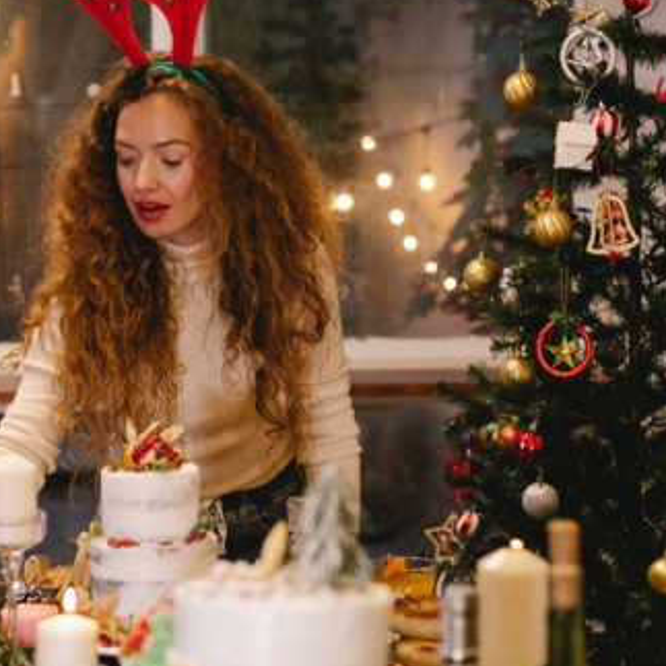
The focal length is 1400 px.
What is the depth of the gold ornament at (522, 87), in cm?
268.8
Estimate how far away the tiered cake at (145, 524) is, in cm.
163.8
